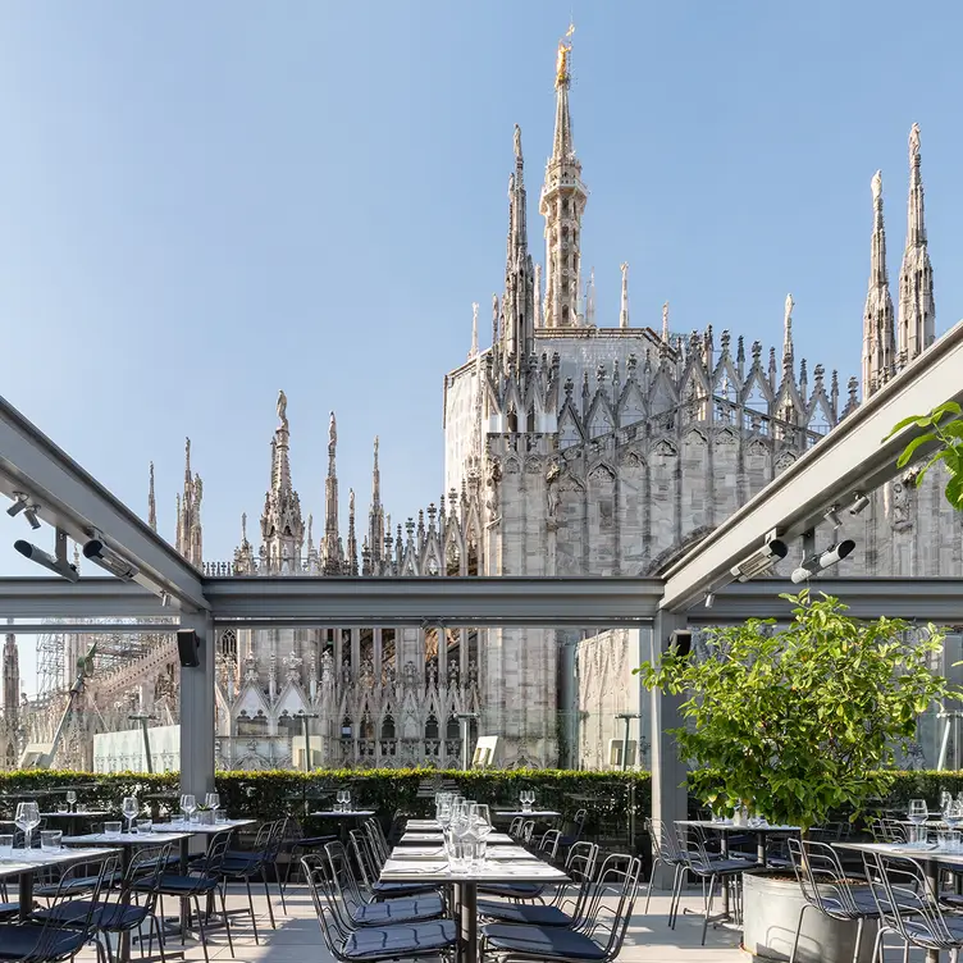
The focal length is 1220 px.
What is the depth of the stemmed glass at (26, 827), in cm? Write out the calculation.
Edges: (27, 802), (28, 849)
True size: about 27.2 cm
Size in pixels = sqrt((28 - 27)^2 + (849 - 802)^2) = 47 px
Depth = focal length * true size / size in pixels = 1220 * 27.2 / 47 = 706.0 cm
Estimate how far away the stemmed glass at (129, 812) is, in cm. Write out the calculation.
Edges: (127, 796), (131, 832)
True size: about 24.3 cm
Size in pixels = sqrt((131 - 127)^2 + (832 - 796)^2) = 36 px
Depth = focal length * true size / size in pixels = 1220 * 24.3 / 36 = 823.5 cm
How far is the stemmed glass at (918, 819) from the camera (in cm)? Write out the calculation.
Edges: (918, 799), (916, 844)
True size: about 29.6 cm
Size in pixels = sqrt((918 - 916)^2 + (844 - 799)^2) = 45 px
Depth = focal length * true size / size in pixels = 1220 * 29.6 / 45 = 802.5 cm
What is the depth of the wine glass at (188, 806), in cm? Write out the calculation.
Edges: (183, 793), (190, 822)
True size: about 22.2 cm
Size in pixels = sqrt((190 - 183)^2 + (822 - 793)^2) = 30 px
Depth = focal length * true size / size in pixels = 1220 * 22.2 / 30 = 902.8 cm
